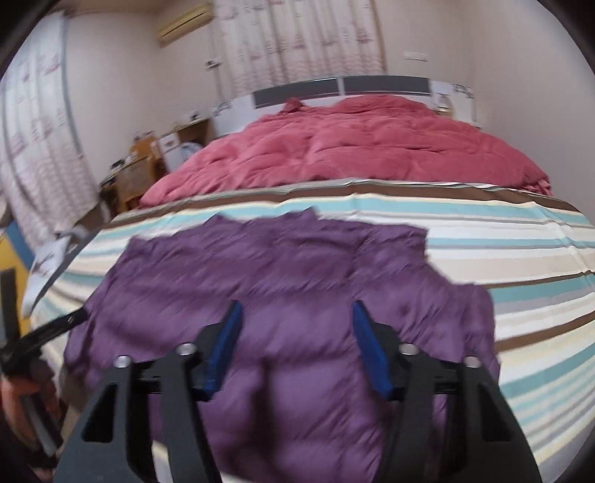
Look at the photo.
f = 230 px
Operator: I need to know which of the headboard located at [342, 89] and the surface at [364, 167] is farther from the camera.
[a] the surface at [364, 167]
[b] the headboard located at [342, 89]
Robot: b
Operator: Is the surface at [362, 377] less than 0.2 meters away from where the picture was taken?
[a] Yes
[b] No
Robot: a
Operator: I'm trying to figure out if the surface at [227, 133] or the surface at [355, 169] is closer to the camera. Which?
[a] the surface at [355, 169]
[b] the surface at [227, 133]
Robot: a
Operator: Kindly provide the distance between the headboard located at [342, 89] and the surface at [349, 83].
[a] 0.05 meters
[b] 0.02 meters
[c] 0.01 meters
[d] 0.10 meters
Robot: d
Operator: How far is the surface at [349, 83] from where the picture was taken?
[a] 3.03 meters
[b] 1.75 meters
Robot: b
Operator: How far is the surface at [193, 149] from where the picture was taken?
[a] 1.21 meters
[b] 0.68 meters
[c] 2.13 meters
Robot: c
